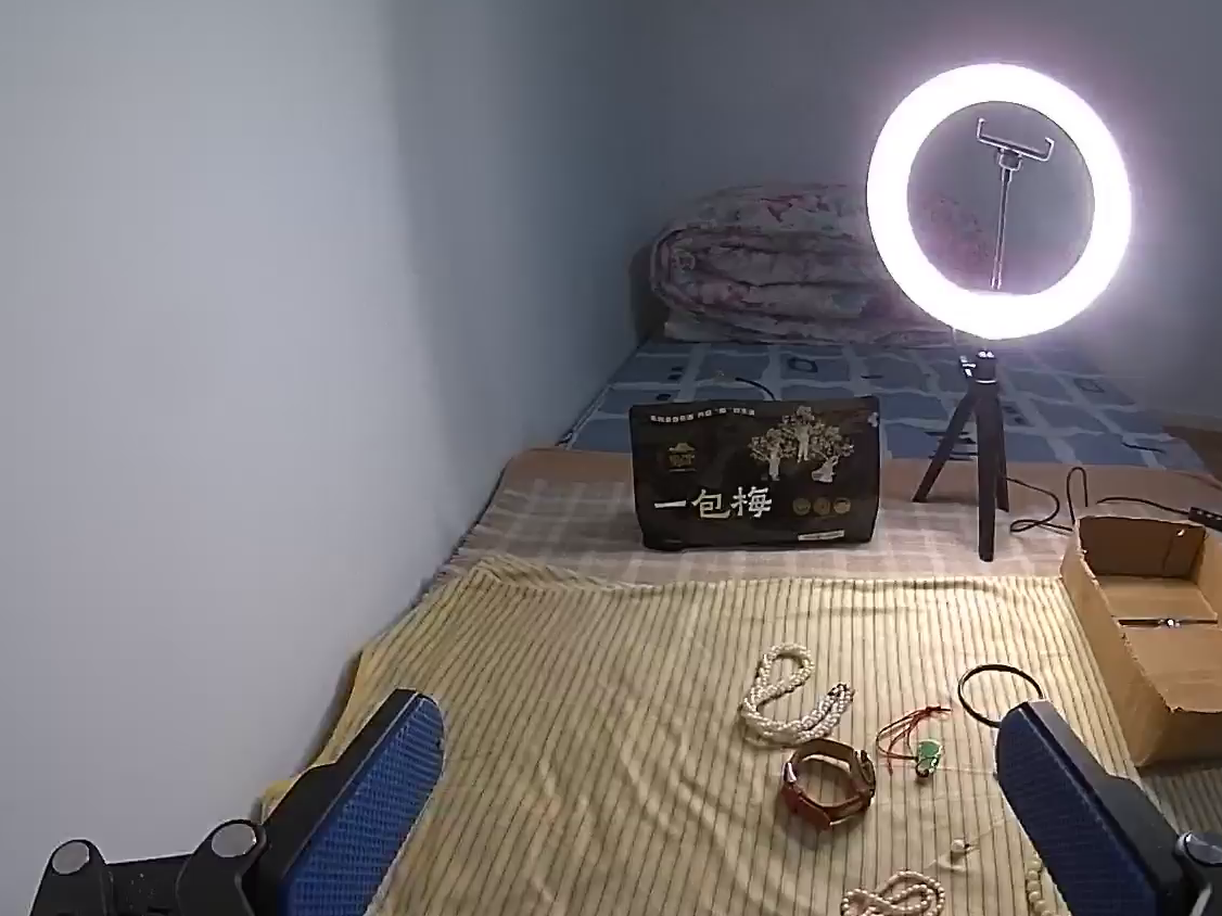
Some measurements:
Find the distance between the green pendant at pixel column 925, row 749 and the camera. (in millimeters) 423 millimeters
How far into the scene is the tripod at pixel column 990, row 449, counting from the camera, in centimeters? 63.0 centimeters
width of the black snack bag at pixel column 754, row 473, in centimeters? 14.2 centimeters
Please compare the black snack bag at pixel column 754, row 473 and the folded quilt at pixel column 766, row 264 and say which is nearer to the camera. The black snack bag
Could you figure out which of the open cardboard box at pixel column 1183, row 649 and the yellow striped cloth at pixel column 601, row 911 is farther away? The open cardboard box
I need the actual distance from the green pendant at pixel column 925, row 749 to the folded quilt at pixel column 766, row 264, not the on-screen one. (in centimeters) 110.3 centimeters
